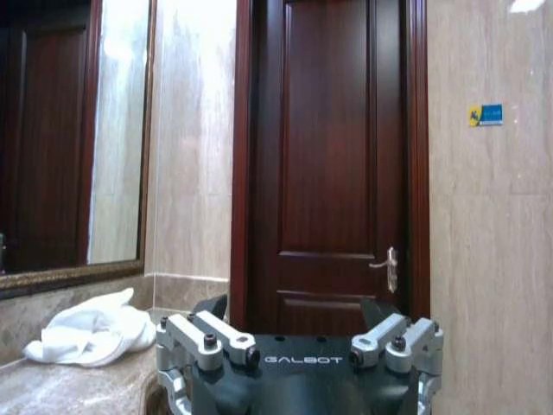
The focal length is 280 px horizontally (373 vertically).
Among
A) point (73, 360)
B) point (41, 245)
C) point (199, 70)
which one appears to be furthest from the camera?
point (41, 245)

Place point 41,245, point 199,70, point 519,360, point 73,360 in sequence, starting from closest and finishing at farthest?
point 73,360 < point 519,360 < point 199,70 < point 41,245

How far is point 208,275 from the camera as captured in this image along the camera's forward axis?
48.48 inches

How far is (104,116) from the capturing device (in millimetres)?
1355

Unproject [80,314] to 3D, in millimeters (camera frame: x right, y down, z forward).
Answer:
(-548, 213, 767)

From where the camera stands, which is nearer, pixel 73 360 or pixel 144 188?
pixel 73 360

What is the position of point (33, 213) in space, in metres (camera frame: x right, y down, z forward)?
(-1.303, 0.014, 1.476)

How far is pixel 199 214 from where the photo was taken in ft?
4.12

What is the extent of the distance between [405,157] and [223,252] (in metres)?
0.83

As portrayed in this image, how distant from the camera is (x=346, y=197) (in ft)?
4.10

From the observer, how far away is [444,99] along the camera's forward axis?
1123 mm

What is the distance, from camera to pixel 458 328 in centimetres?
106.4

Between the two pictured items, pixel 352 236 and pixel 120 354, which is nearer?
pixel 120 354

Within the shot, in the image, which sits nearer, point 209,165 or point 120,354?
point 120,354

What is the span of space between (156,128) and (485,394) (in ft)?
5.15

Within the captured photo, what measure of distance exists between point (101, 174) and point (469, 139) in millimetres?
1608

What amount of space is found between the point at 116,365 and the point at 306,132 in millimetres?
969

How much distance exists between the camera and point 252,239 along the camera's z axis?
126.9cm

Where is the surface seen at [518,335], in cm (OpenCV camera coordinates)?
(86.3, 34.1, 103.1)

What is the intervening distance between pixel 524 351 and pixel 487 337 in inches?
4.68

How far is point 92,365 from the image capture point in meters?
0.72

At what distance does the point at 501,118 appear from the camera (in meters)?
1.08

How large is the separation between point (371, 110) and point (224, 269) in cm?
83.1
